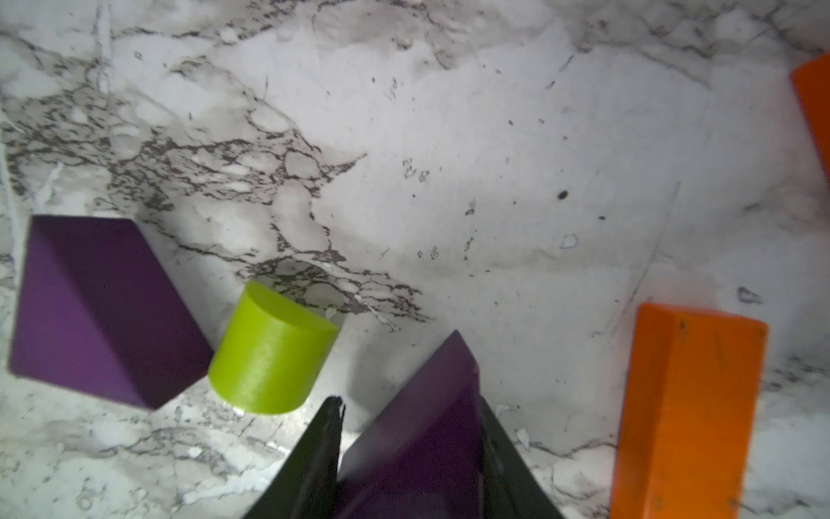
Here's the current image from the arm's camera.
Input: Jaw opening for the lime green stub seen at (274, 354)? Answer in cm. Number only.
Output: 3.2
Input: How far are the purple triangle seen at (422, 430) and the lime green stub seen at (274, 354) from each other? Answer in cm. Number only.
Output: 4.9
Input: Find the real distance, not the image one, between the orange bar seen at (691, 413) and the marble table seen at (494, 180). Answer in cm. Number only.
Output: 9.0
